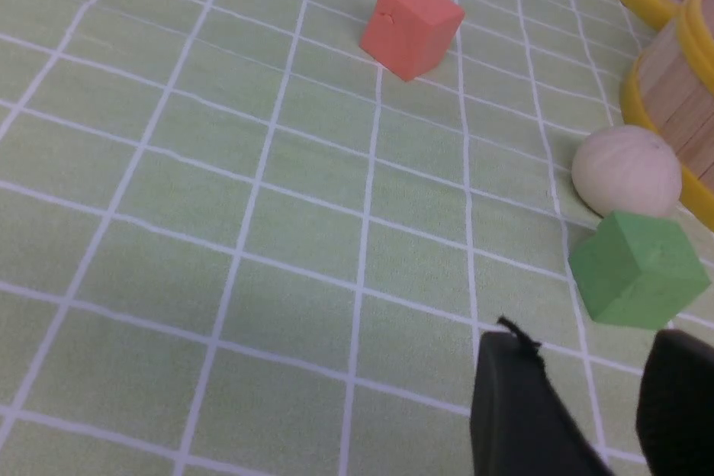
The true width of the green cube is 2.0in.
